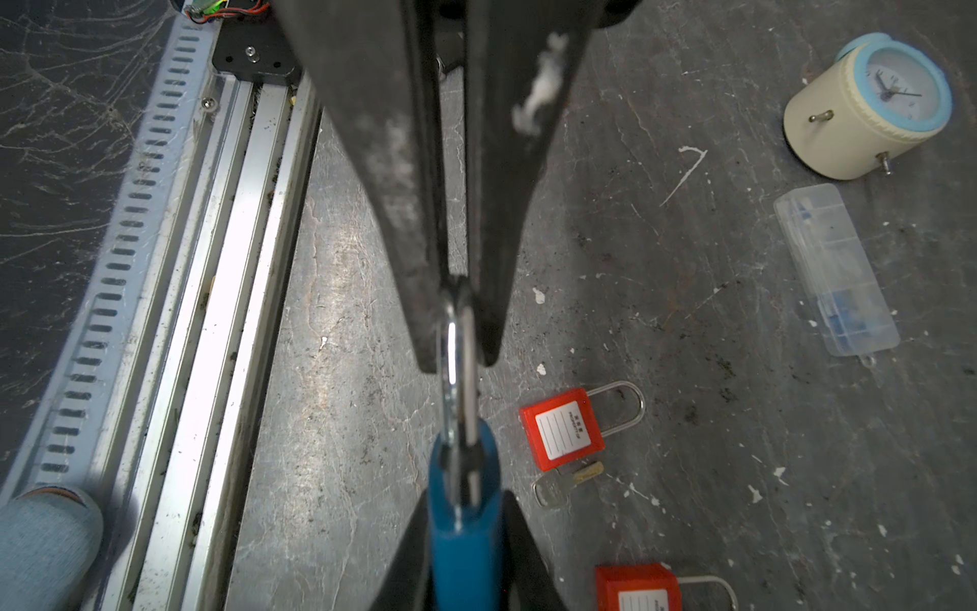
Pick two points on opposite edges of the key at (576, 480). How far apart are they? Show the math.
Physical span ≈ 5.0 cm
Edges: (535, 495), (602, 472)
Apparent span = √((602 − 535)² + (495 − 472)²) = 71 px
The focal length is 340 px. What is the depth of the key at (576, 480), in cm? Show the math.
Distance = focal length × physical span / apparent span = 340 × 5.0 / 71 = 23.9 cm
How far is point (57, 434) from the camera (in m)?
0.23
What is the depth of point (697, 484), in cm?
24.2
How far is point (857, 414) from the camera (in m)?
0.26
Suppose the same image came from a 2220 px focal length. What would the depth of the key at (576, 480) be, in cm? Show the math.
Distance = focal length × physical span / apparent span = 2220 × 5.0 / 71 = 156.3 cm
